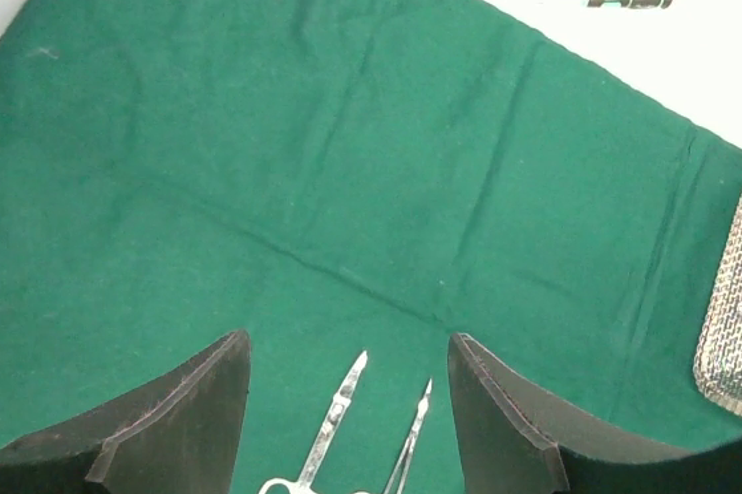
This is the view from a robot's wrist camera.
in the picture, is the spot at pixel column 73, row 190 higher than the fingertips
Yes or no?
Yes.
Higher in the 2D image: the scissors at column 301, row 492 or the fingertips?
The fingertips are higher in the 2D image.
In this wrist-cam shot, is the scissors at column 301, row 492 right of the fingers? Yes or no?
No
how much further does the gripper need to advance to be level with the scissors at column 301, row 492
42 millimetres from the fingertips.
